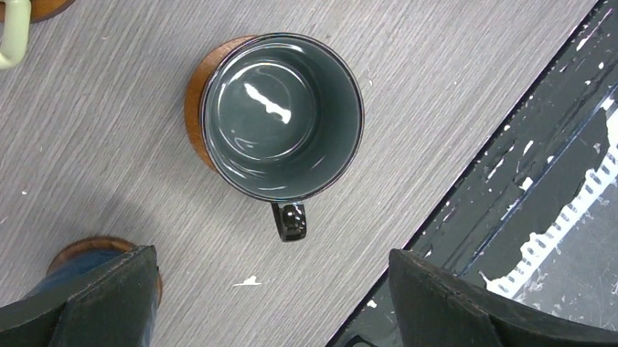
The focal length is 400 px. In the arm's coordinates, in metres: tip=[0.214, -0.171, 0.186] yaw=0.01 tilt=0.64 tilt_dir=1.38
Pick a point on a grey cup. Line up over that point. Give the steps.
Grey cup: at (282, 117)
Going straight down, the gripper lands at: (242, 176)
Offset right in the picture ≈ 0.030 m
Offset up in the picture ≈ 0.046 m
Picture right, in the arm's axes = (cos(yaw), sin(yaw)) = (cos(0.01), sin(0.01)) = (1.000, 0.010)
Picture up, in the arm's axes = (-sin(yaw), cos(yaw)) = (-0.010, 1.000)
Move = offset right × picture right + offset up × picture up = 0.030 × (1.000, 0.010) + 0.046 × (-0.010, 1.000) = (0.030, 0.046) m
Target = tip + move = (0.214, -0.171) + (0.030, 0.046) = (0.244, -0.125) m
Distance to move = √(0.030² + 0.046²) = 0.055 m
Already lined up (within 0.02 m)? 0.055 ≥ 0.02, so no
